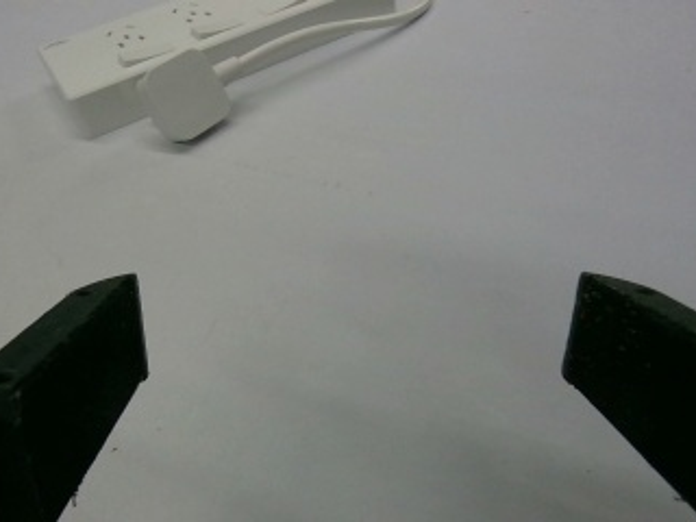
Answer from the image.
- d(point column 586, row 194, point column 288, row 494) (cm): 15
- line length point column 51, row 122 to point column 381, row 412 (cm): 25
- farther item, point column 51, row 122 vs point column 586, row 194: point column 51, row 122
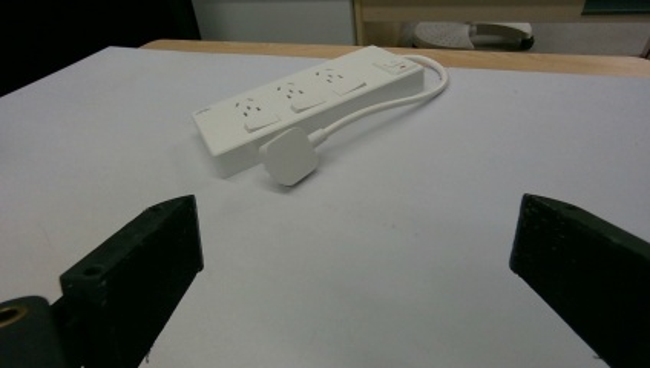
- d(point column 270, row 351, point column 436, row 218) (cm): 13
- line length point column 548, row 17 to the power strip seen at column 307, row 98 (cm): 129
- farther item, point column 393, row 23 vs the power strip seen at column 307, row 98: point column 393, row 23
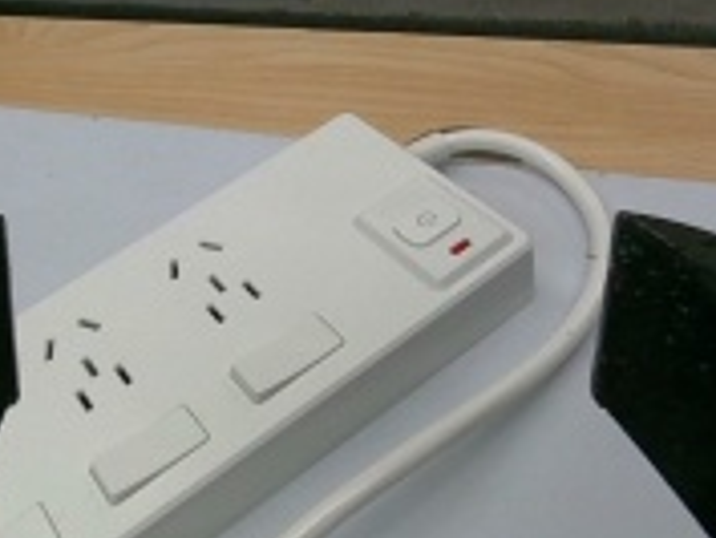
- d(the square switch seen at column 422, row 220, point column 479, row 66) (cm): 15
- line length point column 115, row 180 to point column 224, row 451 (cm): 15
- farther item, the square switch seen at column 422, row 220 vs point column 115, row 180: point column 115, row 180
